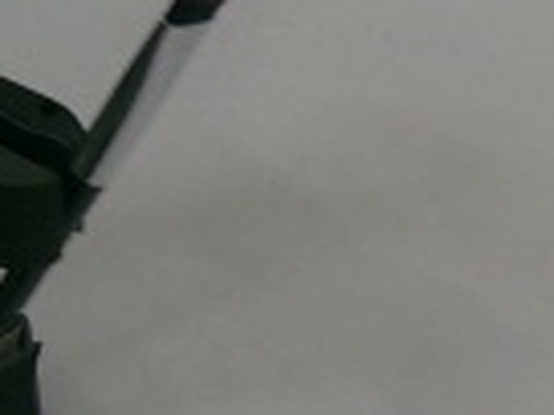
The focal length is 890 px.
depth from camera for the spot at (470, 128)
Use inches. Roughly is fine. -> 11 inches.
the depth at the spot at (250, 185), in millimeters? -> 309 millimeters.
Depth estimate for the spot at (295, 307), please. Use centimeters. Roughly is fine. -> 26 centimeters.
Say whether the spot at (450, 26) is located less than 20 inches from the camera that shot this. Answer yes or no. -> Yes.
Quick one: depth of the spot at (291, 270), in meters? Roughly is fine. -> 0.27 meters.
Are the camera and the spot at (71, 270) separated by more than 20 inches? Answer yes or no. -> No.
